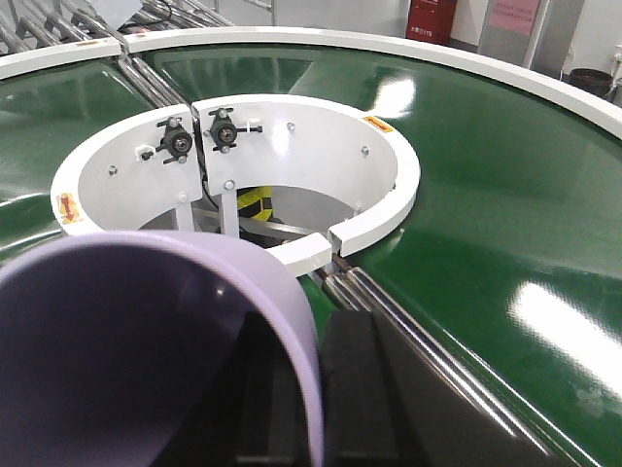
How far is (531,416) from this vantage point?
1.698 ft

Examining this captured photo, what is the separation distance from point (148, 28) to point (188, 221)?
920 mm

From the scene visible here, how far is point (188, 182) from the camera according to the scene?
110.4cm

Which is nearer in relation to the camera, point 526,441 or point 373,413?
point 373,413

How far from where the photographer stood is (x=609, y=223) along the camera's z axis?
0.801 metres

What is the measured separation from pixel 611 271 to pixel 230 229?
33.11 inches

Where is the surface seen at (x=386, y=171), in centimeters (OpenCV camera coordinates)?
(14.7, -8.7, 91.7)

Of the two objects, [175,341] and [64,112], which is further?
[64,112]

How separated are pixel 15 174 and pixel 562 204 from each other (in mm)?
974

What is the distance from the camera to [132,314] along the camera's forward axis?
15.9 cm

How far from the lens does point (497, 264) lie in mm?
714

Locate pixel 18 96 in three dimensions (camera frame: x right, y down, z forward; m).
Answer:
(-0.686, -0.284, 1.142)

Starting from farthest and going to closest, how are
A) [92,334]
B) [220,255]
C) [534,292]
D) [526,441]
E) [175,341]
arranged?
[534,292] → [526,441] → [175,341] → [92,334] → [220,255]

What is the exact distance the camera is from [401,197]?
2.547 feet

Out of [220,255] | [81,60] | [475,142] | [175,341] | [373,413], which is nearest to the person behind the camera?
[373,413]

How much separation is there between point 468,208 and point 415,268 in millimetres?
194

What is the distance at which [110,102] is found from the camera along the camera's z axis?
113.0 cm

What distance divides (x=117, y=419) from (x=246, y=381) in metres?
0.073

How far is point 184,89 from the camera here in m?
1.206

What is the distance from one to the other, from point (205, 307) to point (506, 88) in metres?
1.273

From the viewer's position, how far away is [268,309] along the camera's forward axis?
99 mm

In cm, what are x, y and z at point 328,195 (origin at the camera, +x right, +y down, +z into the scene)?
(4.5, -5.3, 116.5)

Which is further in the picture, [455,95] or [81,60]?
[81,60]
